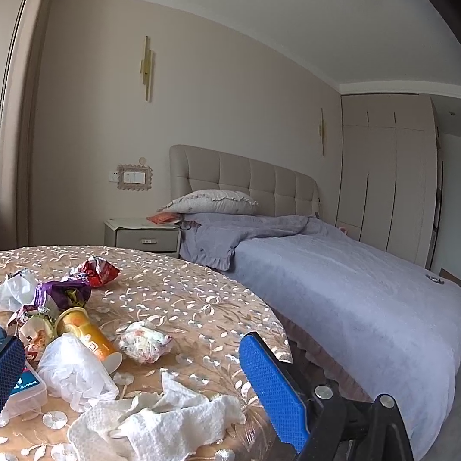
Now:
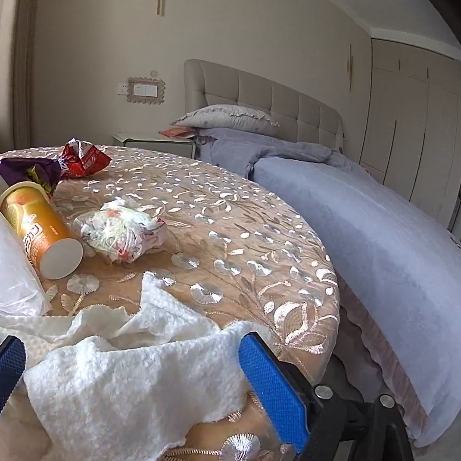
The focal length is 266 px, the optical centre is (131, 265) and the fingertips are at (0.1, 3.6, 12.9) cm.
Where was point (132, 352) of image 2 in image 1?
[170, 413]
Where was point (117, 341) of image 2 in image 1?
[155, 409]
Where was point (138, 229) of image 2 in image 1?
[156, 344]
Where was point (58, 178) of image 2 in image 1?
[87, 296]
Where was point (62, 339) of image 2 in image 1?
[129, 411]
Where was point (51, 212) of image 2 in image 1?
[98, 331]
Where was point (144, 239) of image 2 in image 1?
[160, 350]
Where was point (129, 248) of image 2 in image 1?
[151, 355]
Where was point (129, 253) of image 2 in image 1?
[151, 358]
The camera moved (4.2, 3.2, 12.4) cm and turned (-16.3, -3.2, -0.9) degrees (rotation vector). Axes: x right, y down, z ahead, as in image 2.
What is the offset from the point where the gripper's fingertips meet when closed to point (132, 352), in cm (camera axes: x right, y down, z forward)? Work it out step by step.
Same point in image 1: (170, 413)
Lens distortion: too large to triangulate
Estimated depth ≈ 9.5 cm
Right of the camera = (x − centre x) × depth ÷ focal length = (132 − 131) × 9.5 ÷ 266 = 0.0 cm
Down from the camera = (y − centre y) × depth ÷ focal length = (352 − 265) × 9.5 ÷ 266 = 3.1 cm
From the fingertips = (right, down, depth) − fingertips = (0.0, 3.1, 9.5) − (0.1, 3.6, 12.9) = (-0.1, -0.5, -3.4) cm
Between the fingers? maybe
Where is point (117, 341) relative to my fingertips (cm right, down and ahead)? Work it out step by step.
Same point in image 1: (155, 409)
Lens distortion: too large to triangulate
Estimated depth ≈ 12.9 cm
Right of the camera = (x − centre x) × depth ÷ focal length = (117 − 131) × 12.9 ÷ 266 = -0.7 cm
Down from the camera = (y − centre y) × depth ÷ focal length = (341 − 265) × 12.9 ÷ 266 = 3.7 cm
From the fingertips = (right, down, depth) − fingertips = (-0.7, 3.7, 12.9) − (0.1, 3.6, 12.9) = (-0.8, 0.1, 0.0) cm
Between the fingers? yes
